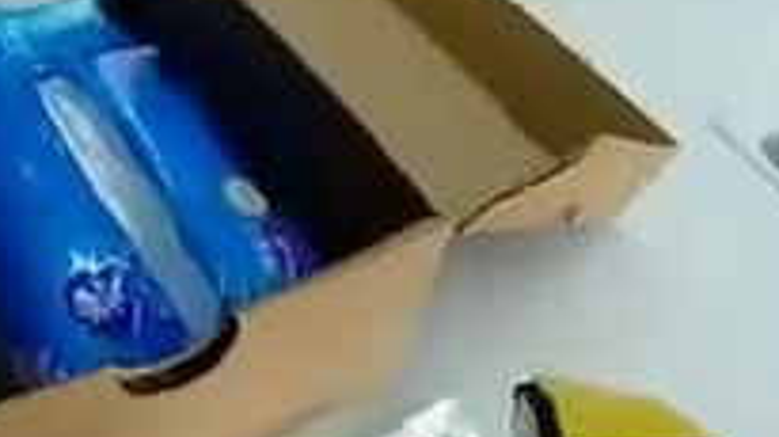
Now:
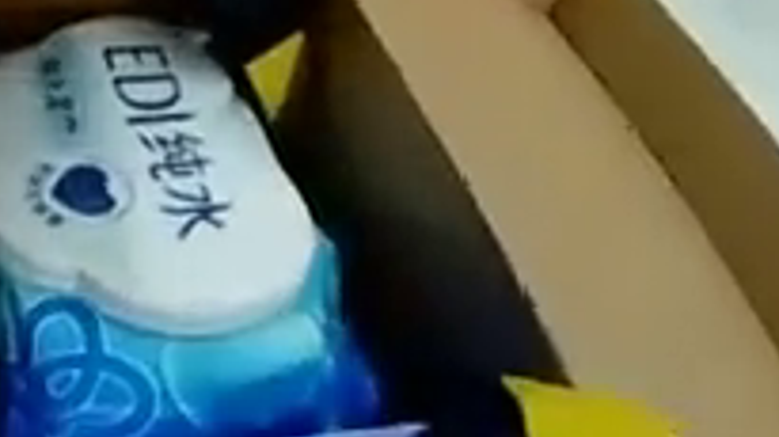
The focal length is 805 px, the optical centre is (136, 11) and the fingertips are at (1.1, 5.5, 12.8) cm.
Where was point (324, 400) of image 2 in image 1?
[101, 39]
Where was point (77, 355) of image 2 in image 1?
out of view
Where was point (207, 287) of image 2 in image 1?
out of view
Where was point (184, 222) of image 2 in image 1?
out of view
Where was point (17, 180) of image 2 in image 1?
out of view
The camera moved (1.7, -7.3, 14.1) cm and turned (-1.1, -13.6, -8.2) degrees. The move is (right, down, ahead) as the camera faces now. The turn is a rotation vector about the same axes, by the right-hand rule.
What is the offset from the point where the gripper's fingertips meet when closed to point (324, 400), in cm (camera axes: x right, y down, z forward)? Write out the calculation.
In image 1: (101, 39)
Lens distortion: too large to triangulate
Depth by eye ≈ 15.0 cm
Right of the camera ≈ 3.9 cm
Down from the camera ≈ 8.1 cm
Offset = (right, down, depth) - fingertips = (3.9, 8.1, 15.0) - (1.1, 5.5, 12.8) = (2.8, 2.6, 2.2) cm
Between the fingers? no
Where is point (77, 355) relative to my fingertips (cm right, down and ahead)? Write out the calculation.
In image 1: out of view, so can't triangulate
Depth by eye ≈ 15.3 cm
Right of the camera ≈ -1.2 cm
Down from the camera ≈ 7.0 cm
Offset = (right, down, depth) - fingertips = (-1.2, 7.0, 15.3) - (1.1, 5.5, 12.8) = (-2.3, 1.5, 2.5) cm
Between the fingers? no
